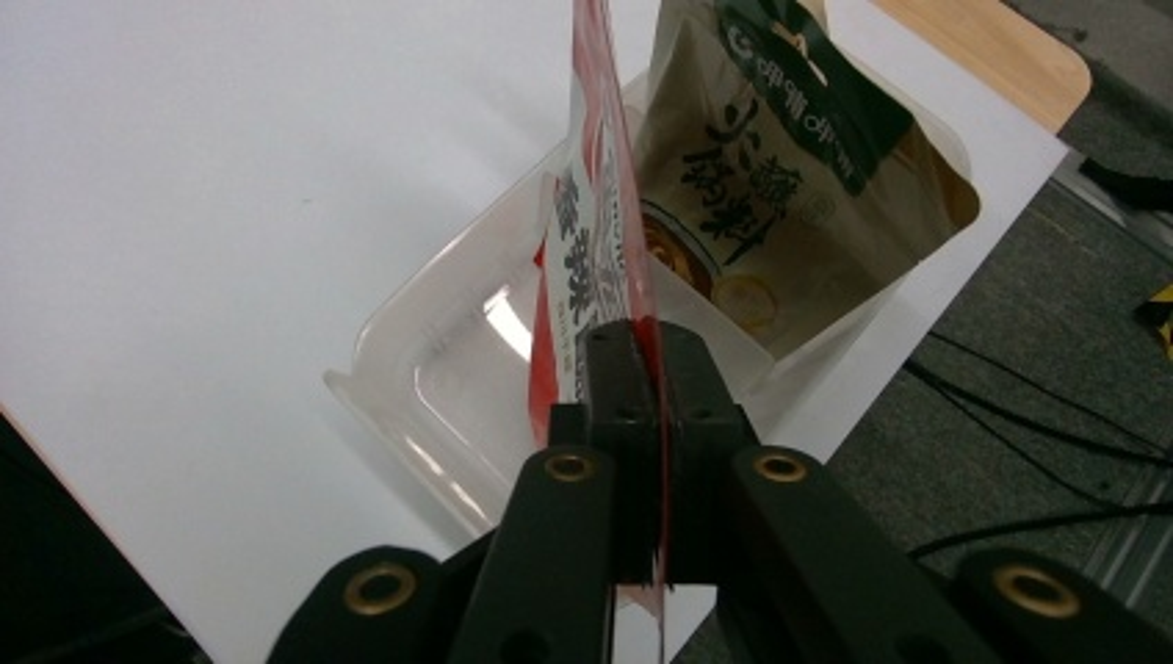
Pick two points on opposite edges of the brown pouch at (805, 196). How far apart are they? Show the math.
Physical span ≈ 11.9 cm
Opposite edges: (654, 58), (897, 280)
Apparent span = √((897 − 654)² + (280 − 58)²) = 329 px
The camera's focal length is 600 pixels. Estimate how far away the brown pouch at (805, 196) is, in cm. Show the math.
Distance from the camera = focal length × physical span ÷ apparent span = 600 × 11.9 ÷ 329 = 21.7 cm
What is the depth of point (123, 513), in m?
0.265
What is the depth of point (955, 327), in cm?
102.6
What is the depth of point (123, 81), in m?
0.329
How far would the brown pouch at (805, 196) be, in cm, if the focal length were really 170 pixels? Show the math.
Distance from the camera = focal length × physical span ÷ apparent span = 170 × 11.9 ÷ 329 = 6.1 cm
